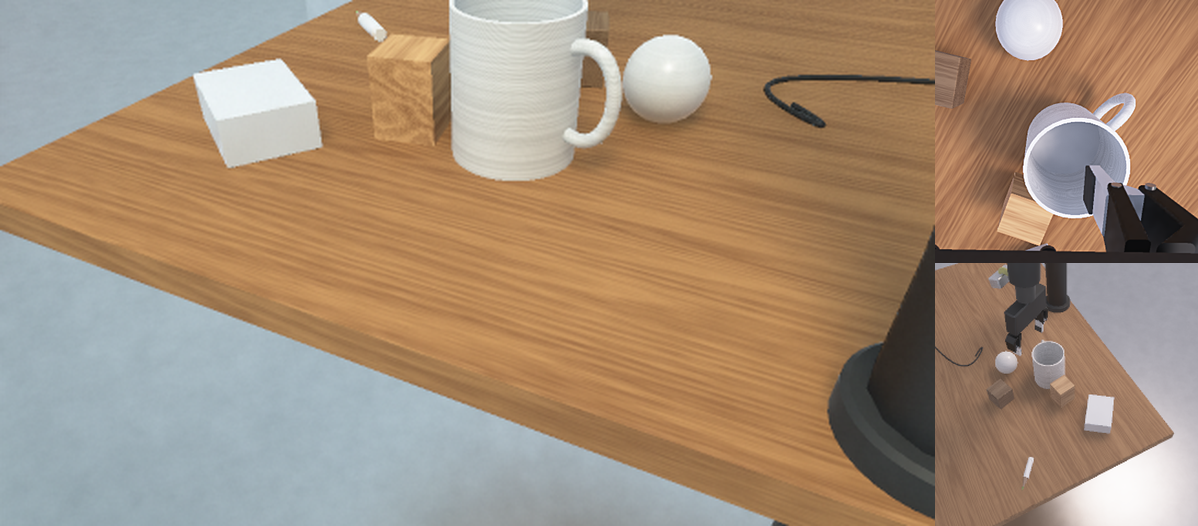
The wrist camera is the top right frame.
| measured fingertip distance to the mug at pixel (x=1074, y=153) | 20.3 cm |
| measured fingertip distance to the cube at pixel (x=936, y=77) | 17.2 cm |
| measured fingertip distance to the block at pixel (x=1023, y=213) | 15.5 cm |
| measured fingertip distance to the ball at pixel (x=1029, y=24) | 16.1 cm |
